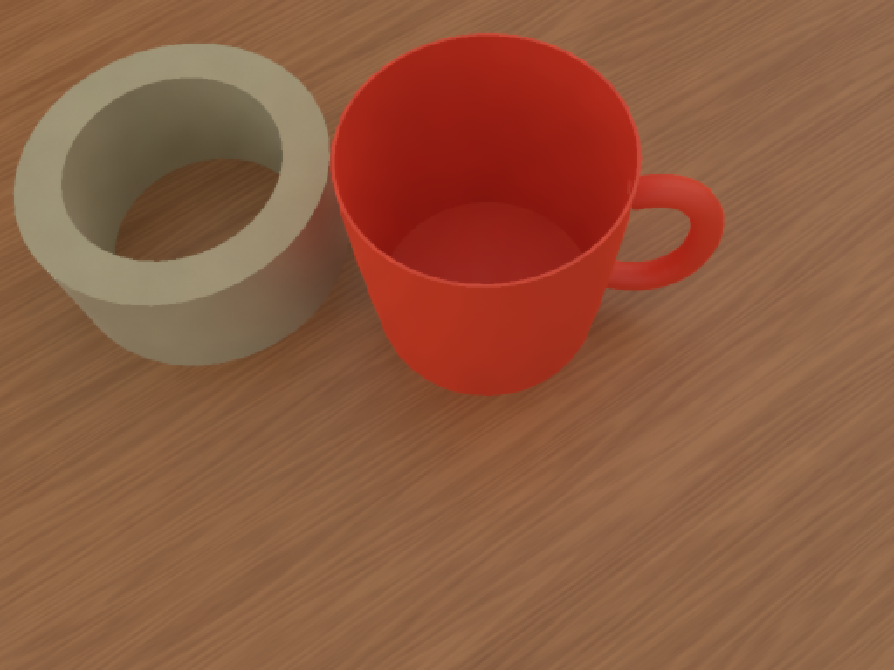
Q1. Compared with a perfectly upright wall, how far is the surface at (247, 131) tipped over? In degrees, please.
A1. 0°

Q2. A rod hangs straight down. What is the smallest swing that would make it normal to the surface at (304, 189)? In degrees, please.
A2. 0°

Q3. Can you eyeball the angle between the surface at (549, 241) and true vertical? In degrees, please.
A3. 90°

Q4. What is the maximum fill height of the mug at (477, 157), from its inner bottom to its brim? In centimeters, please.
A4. 8.5 cm

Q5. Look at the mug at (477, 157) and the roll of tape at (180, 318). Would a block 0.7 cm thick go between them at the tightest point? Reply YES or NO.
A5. YES

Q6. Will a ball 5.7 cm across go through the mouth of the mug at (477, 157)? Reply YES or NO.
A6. YES

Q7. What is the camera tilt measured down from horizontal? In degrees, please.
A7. 65°

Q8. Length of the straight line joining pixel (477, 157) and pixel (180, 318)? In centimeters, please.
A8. 11.8 cm

